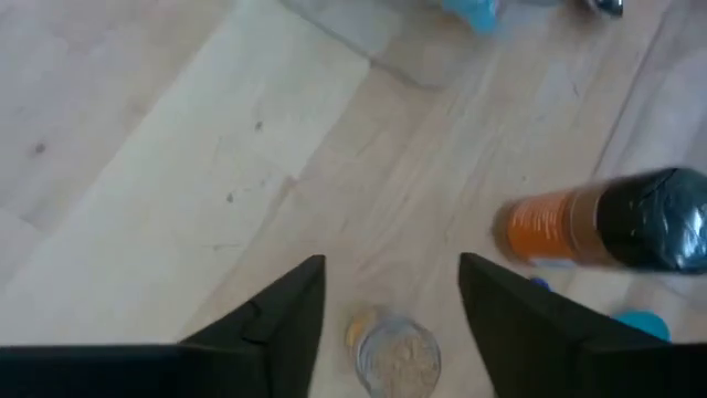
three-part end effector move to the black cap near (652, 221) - 10 cm right, 0 cm up and 3 cm forward
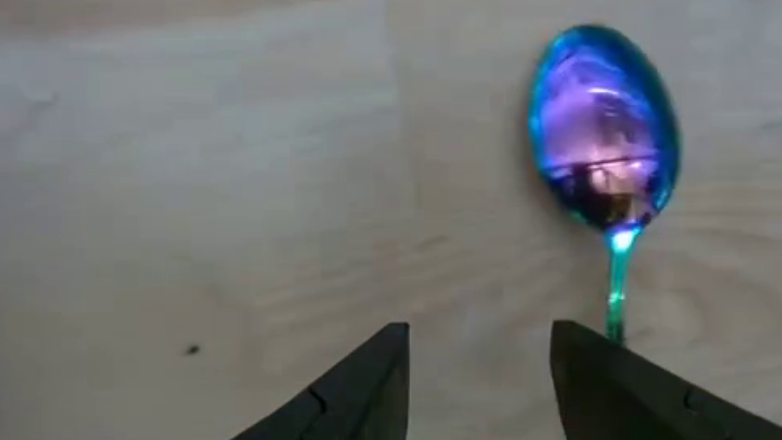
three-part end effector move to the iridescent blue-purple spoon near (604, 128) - 2 cm right, 4 cm up and 1 cm forward
